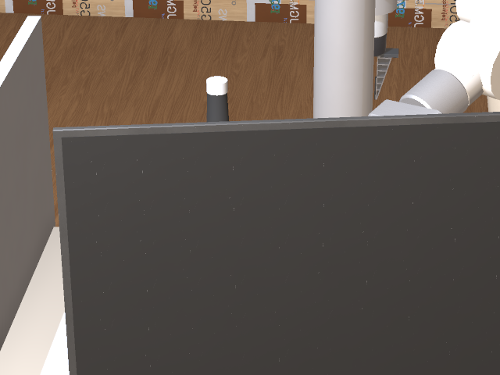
The range from the camera to the surface at <201, 312> is 2.01 m.
Between the surface at <244, 302> and the surface at <294, 30>, the distance is 3.18 m.
A straight line from the surface at <251, 369> to the surface at <441, 362> would be 0.23 m long.
The vector from the surface at <34, 161> to the surface at <123, 297> has a length of 0.59 m.
The surface at <123, 297> has a depth from the camera of 2.00 m.
Between the surface at <294, 30> and the surface at <34, 161>, the greater distance from the camera belongs to the surface at <294, 30>.
Along the camera's viewing axis, the surface at <251, 369> is 2.05 m out.
The surface at <244, 302> has a depth from the camera of 2.01 m.
